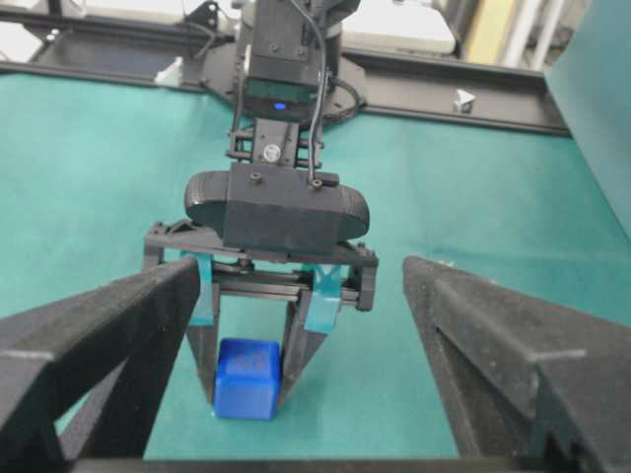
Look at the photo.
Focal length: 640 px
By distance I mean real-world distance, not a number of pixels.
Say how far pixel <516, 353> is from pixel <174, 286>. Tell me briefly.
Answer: The straight-line distance between pixel <516, 353> and pixel <174, 286> is 7.3 centimeters.
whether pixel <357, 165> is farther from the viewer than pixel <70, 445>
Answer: Yes.
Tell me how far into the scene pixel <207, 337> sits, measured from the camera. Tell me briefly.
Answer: The z-distance from the camera to pixel <207, 337> is 36.1 centimeters.
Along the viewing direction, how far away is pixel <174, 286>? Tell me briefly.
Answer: Pixel <174, 286> has a depth from the camera of 13.6 centimeters.
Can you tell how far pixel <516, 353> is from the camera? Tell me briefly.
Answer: The distance from the camera to pixel <516, 353> is 9.2 centimeters.
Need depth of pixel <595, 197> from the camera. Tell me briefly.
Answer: Measured from the camera, pixel <595, 197> is 68.3 centimeters away.
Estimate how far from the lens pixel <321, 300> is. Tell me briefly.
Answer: The camera is separated from pixel <321, 300> by 35.1 centimeters.
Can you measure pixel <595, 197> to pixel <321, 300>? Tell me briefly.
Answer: The straight-line distance between pixel <595, 197> and pixel <321, 300> is 45.3 centimeters.
